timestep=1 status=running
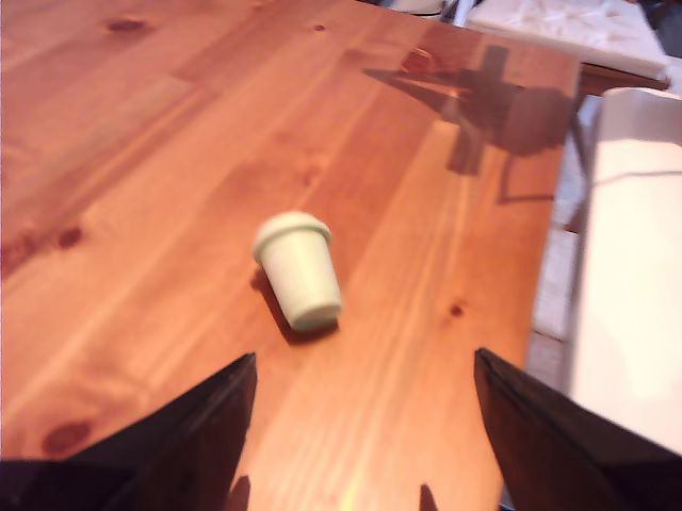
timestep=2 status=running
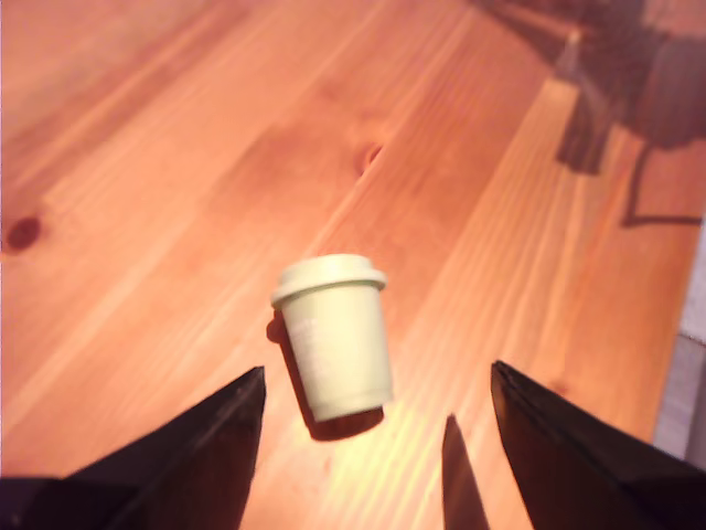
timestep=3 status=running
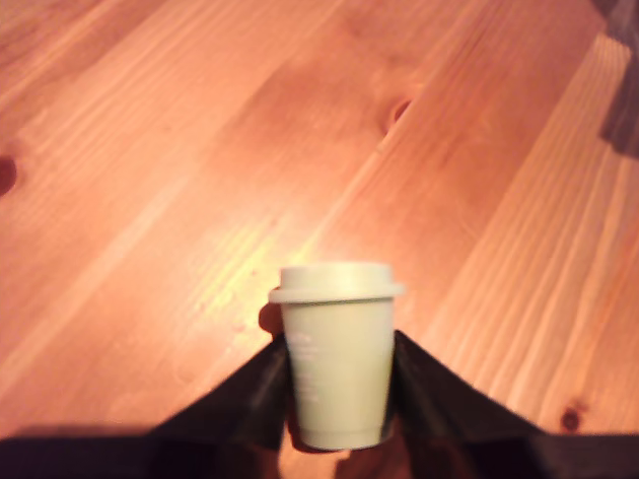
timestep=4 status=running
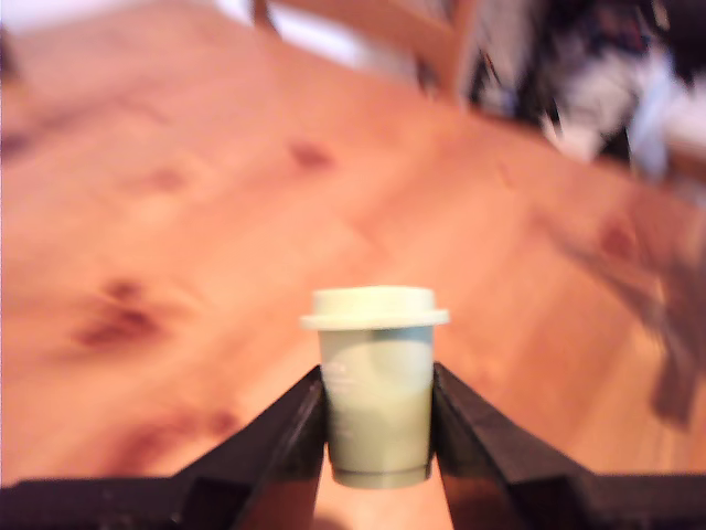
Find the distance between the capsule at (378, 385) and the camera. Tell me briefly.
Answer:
Around 10.6 cm.
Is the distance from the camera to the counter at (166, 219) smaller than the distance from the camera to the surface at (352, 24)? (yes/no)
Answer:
Yes
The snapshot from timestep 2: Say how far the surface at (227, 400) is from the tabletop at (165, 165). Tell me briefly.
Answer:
~12.2 cm
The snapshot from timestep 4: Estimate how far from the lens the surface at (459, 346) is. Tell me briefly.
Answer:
Approximately 27.2 cm.
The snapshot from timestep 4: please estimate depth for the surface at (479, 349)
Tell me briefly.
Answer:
Somewhere near 27.2 cm.
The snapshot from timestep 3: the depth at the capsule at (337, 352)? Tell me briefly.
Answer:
That's 10.8 cm.
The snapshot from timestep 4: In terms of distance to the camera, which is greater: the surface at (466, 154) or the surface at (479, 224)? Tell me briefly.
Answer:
The surface at (466, 154) is farther.
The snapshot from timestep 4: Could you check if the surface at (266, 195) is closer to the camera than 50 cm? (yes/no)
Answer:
Yes
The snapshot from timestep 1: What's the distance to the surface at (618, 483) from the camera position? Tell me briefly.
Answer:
Its depth is about 7.2 cm.
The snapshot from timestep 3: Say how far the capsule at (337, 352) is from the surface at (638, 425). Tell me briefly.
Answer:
Somewhere around 11.0 cm.
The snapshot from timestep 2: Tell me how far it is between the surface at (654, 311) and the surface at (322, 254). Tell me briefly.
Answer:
About 12.6 cm apart.
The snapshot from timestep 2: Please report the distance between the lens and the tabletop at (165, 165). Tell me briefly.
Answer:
That's 19.9 cm.
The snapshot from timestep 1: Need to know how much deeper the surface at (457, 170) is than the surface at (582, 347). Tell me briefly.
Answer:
It's 8.0 cm deeper.
